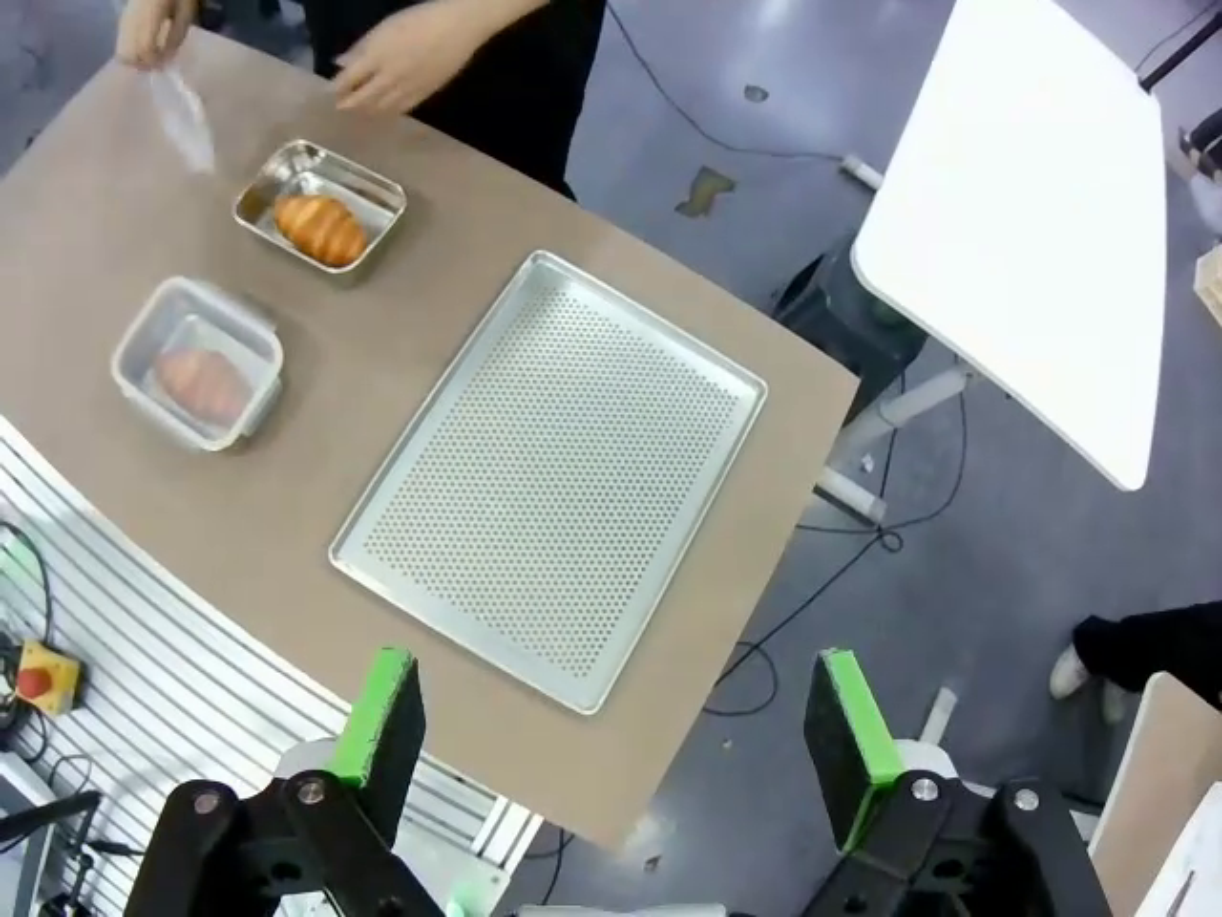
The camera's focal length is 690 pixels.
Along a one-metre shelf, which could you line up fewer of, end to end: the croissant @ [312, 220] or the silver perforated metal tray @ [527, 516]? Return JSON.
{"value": "the silver perforated metal tray"}
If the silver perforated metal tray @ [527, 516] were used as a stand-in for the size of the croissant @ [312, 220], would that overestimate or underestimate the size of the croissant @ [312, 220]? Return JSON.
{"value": "overestimate"}
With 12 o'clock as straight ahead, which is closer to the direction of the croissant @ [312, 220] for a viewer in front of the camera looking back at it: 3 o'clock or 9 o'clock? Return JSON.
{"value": "3 o'clock"}
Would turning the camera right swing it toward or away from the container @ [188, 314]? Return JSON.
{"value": "away from"}
